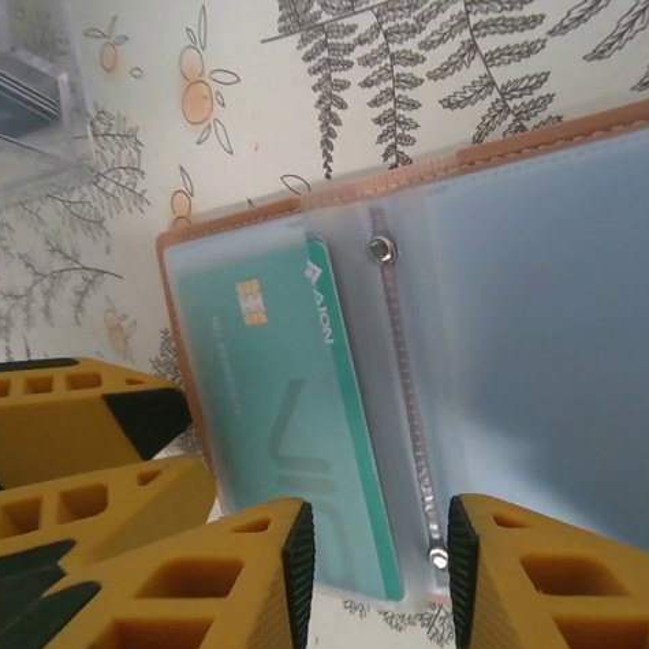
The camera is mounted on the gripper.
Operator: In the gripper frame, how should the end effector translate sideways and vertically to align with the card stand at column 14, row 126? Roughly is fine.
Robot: left by 11 centimeters / up by 5 centimeters
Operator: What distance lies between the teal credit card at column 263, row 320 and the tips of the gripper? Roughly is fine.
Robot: 6 centimeters
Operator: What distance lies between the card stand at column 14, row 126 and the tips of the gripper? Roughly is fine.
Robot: 17 centimeters
